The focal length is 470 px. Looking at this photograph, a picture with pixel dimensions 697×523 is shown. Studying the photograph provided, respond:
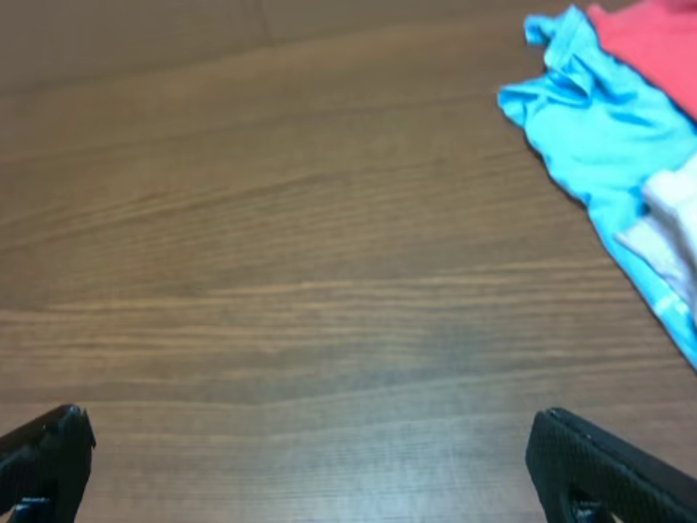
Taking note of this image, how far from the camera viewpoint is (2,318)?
36.5 centimetres

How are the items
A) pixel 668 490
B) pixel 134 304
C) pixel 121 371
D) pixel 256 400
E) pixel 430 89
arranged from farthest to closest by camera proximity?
pixel 430 89 → pixel 134 304 → pixel 121 371 → pixel 256 400 → pixel 668 490

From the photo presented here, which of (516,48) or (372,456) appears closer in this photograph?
(372,456)

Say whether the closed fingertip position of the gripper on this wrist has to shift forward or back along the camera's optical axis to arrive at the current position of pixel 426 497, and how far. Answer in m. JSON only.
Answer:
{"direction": "forward", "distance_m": 0.160}

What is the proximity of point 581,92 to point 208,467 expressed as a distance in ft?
1.38

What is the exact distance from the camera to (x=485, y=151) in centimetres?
41.3

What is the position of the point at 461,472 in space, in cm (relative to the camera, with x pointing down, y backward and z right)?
(11.4, -26.0, 6.0)

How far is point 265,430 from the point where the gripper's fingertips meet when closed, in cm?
20.8

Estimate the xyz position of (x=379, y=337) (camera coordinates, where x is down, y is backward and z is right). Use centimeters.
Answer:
(5.0, -31.5, 2.0)

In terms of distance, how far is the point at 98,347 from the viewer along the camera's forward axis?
0.34 meters

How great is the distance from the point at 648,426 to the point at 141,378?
12.14 inches

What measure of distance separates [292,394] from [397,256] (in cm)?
12.7

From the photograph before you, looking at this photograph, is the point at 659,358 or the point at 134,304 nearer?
the point at 659,358

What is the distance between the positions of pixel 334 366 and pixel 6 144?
1.667 ft

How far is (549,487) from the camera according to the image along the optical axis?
9.2cm

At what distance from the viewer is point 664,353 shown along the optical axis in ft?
0.94

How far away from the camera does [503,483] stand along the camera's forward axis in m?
0.26

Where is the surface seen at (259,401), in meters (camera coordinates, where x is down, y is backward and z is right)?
(0.089, -0.297, -0.057)

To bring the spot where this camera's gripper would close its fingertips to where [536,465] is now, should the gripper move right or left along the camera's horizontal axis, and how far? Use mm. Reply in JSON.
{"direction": "right", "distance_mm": 46}

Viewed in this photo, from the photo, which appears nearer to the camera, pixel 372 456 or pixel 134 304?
pixel 372 456

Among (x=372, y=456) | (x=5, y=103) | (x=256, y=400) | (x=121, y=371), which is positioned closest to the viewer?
(x=372, y=456)

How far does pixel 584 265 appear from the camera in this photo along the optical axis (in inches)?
13.03

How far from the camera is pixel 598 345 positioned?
0.29 metres

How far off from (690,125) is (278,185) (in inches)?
12.99

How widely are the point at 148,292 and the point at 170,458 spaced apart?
13.6cm

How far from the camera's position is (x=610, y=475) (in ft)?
0.24

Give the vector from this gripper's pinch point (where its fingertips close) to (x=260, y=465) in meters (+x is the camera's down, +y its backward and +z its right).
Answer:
(0.085, -0.178, -0.044)
